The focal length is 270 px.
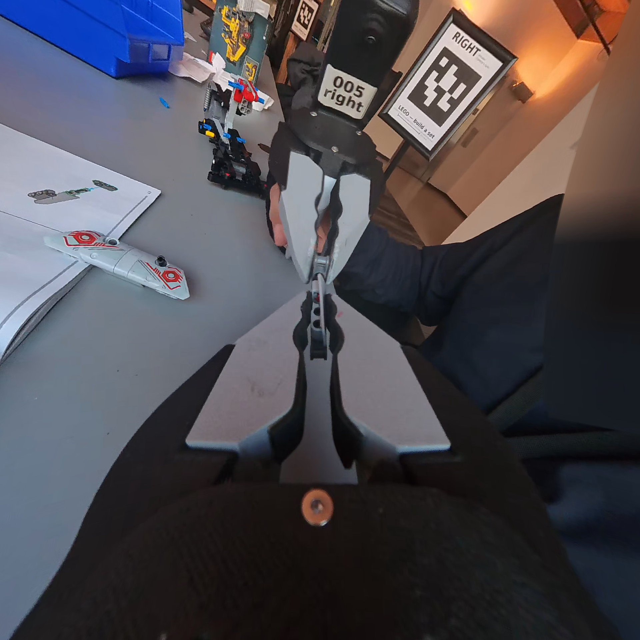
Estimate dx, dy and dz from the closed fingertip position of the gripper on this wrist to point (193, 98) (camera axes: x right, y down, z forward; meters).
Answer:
(-0.219, -0.371, 0.314)

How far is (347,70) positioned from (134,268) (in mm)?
199

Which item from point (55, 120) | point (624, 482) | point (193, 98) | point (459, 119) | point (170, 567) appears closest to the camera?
point (170, 567)

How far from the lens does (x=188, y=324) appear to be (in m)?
0.185

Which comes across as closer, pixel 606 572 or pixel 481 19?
pixel 606 572

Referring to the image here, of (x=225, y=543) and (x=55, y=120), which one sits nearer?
(x=225, y=543)

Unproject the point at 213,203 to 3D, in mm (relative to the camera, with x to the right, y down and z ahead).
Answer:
(-116, -128, 294)

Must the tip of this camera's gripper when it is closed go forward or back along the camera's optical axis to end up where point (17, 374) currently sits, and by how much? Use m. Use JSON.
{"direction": "back", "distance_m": 0.027}

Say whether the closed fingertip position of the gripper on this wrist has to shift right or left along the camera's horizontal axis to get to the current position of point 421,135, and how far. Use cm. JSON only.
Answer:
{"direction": "right", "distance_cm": 33.7}

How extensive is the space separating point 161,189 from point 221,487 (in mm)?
298

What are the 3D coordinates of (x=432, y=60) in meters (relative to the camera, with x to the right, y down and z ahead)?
(0.345, -0.800, 0.826)

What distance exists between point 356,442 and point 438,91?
3.716 feet

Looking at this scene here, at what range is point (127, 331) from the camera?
16.2cm

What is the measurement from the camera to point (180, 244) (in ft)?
0.752

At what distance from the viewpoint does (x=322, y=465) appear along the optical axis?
0.168 meters

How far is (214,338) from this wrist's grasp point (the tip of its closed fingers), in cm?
8.6

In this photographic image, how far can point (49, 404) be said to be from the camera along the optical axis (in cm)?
12.4

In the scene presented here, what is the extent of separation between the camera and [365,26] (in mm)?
161

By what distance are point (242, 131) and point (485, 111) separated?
605.4 centimetres

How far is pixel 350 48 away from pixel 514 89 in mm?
6300

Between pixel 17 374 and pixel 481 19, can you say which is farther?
pixel 481 19

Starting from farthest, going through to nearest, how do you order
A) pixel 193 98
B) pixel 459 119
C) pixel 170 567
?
pixel 459 119 > pixel 193 98 > pixel 170 567

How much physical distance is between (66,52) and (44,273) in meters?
0.408

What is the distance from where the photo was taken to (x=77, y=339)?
146 millimetres

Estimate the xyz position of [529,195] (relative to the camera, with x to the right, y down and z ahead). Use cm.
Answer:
(187.3, -110.8, 239.7)

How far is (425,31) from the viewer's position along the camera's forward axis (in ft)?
12.873

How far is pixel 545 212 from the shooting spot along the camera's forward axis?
0.295 metres
